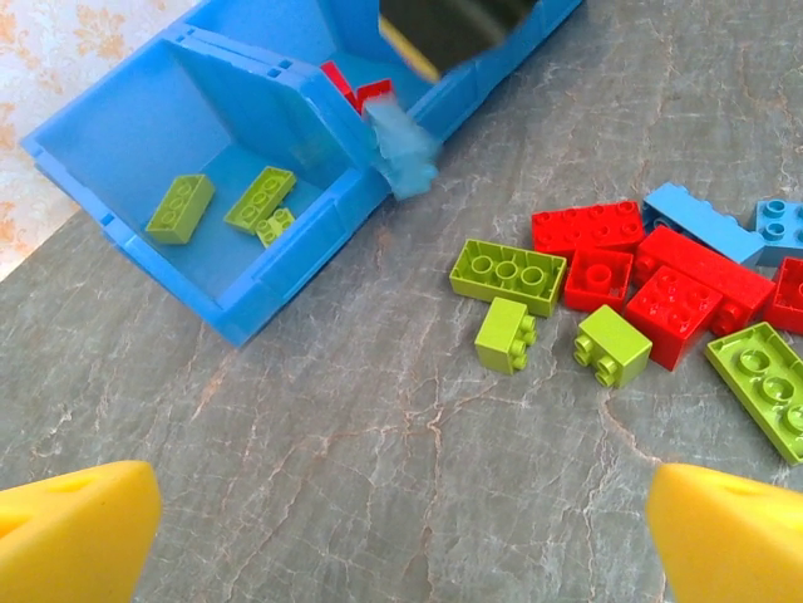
Q1. From the camera's view, compared with the yellow-green plastic brick @ [274, 182], is the green lego @ [609, 344] right or left?
A1. right

Q2. Which horizontal direction does the green brick @ [757, 363] take toward the yellow-green plastic brick @ [274, 182] in this image, right or left?
A2. left

Q3. Moving the green lego @ [609, 344] toward the yellow-green plastic brick @ [274, 182]: up or down, as seen in the picture?
A3. up

Q4. Camera-relative depth: does the green brick @ [757, 363] move closer or farther to get to the yellow-green plastic brick @ [274, 182]?
A4. farther

